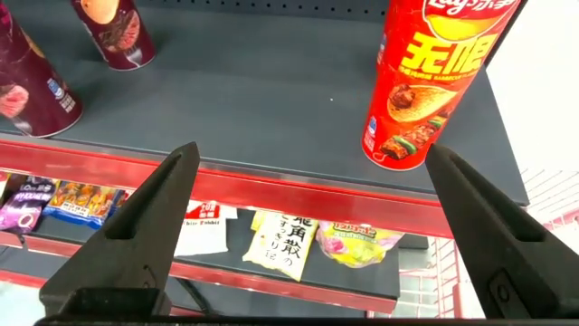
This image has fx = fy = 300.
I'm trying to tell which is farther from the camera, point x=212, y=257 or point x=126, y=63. point x=212, y=257
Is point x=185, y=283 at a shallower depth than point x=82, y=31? no
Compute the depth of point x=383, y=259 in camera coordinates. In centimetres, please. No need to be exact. 66 cm
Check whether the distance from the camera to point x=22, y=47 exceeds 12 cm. yes
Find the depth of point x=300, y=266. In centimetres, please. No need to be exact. 63 cm
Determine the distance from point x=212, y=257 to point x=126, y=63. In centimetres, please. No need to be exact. 44 cm
